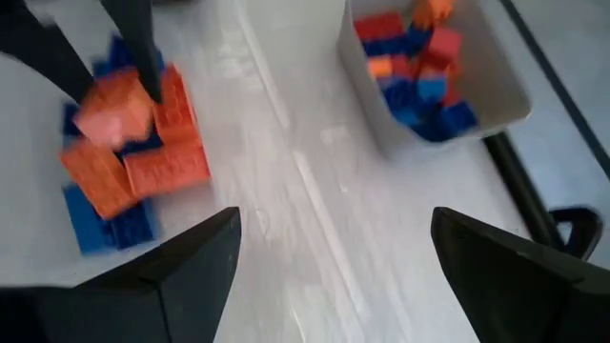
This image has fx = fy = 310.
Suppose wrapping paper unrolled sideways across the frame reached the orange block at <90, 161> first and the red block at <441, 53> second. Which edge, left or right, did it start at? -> left
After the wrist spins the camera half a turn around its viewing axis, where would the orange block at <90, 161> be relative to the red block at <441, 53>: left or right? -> right
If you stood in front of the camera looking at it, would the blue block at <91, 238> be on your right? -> yes
